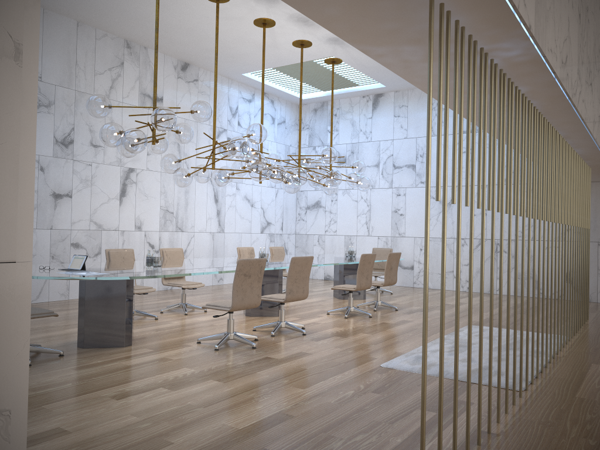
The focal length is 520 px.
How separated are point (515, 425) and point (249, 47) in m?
8.82

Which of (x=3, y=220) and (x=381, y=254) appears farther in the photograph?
(x=381, y=254)

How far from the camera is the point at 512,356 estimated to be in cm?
558

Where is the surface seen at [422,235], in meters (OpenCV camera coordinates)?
(3.04, 0.27, 12.87)

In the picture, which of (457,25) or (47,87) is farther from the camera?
(47,87)

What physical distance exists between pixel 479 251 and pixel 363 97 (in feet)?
16.6

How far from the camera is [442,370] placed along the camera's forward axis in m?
2.64

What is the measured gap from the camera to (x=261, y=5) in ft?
27.9

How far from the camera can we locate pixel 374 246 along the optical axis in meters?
13.6

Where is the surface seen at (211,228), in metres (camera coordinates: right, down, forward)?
(-2.07, 0.08, 12.21)

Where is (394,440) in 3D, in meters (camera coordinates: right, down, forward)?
(0.59, 1.36, 3.27)

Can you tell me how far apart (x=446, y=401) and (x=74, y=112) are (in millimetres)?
8117

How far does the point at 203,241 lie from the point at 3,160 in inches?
455

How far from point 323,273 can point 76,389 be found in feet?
34.8

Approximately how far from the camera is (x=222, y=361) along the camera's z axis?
5.14 metres

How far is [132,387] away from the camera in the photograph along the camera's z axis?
423 centimetres

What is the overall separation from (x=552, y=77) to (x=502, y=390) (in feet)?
8.40

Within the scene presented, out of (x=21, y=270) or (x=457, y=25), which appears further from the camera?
(x=457, y=25)

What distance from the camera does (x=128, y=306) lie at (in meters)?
5.70

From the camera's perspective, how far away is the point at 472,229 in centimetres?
304

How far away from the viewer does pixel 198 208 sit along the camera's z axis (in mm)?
11858

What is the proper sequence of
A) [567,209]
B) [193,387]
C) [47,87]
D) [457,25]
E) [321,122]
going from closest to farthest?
[457,25] < [193,387] < [567,209] < [47,87] < [321,122]

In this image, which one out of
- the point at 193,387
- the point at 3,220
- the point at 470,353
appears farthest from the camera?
the point at 193,387
